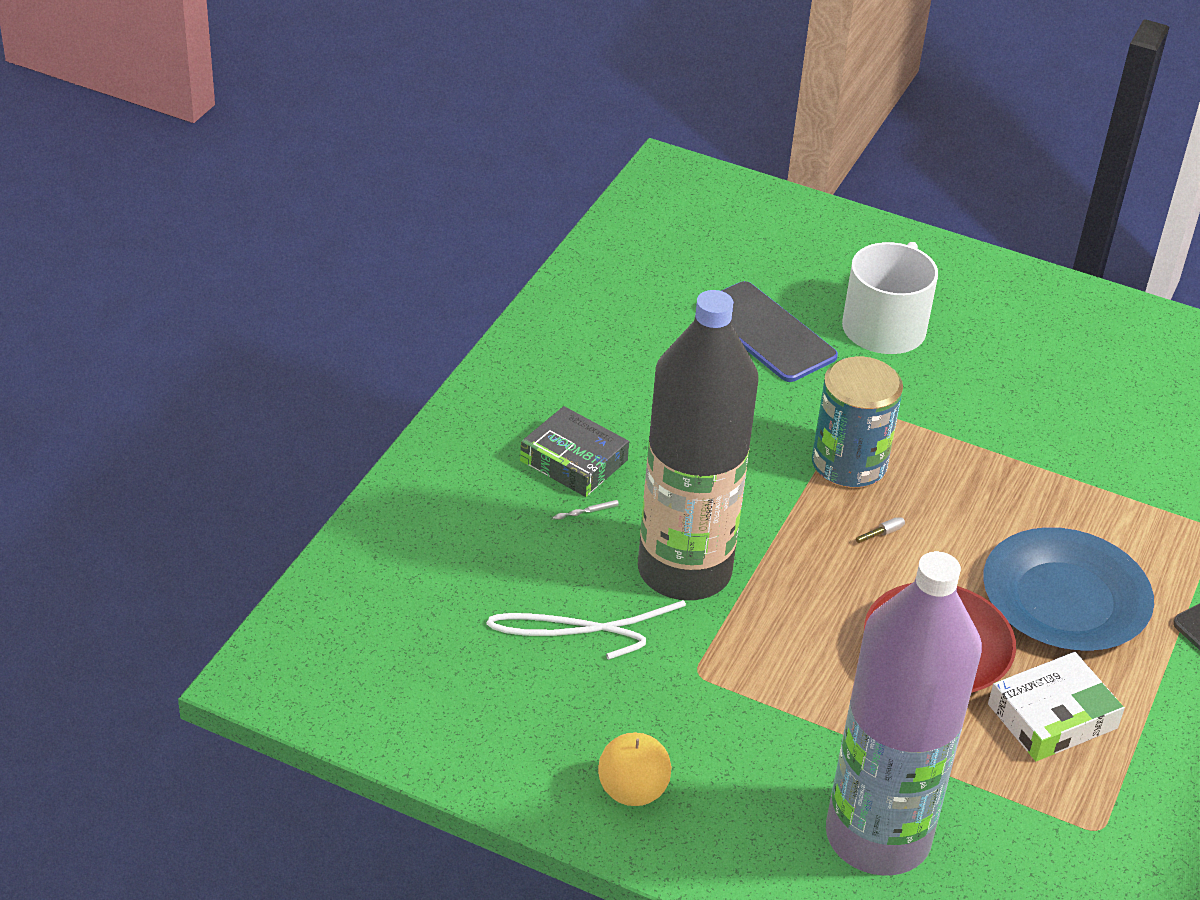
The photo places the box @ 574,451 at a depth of 6.6 feet.
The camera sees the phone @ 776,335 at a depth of 7.2 feet.
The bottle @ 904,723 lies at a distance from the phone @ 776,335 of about 2.3 feet.
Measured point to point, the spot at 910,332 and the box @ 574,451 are 1.3 feet apart.
